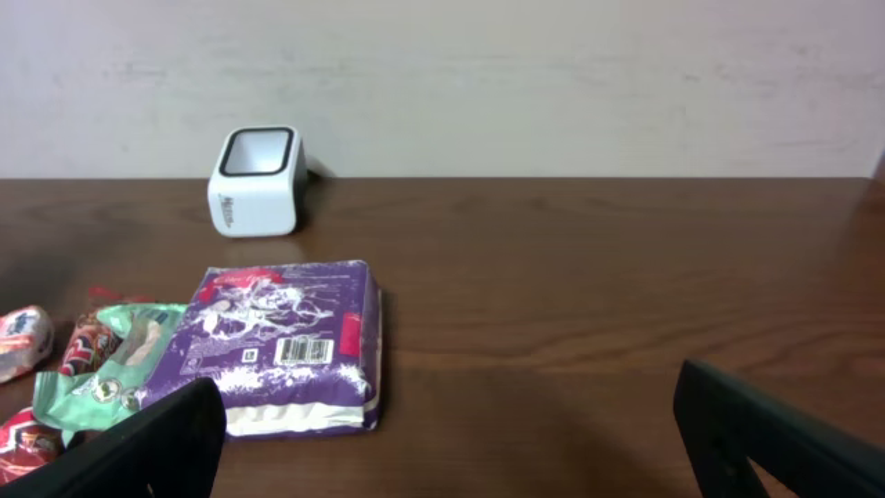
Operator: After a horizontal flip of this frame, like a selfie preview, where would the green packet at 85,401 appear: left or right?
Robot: Right
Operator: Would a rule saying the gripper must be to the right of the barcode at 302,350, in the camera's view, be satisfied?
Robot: Yes
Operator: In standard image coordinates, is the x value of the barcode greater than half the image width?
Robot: No
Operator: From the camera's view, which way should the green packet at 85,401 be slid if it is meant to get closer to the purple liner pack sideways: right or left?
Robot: Right
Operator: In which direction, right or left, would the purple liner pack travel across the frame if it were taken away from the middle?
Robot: Left
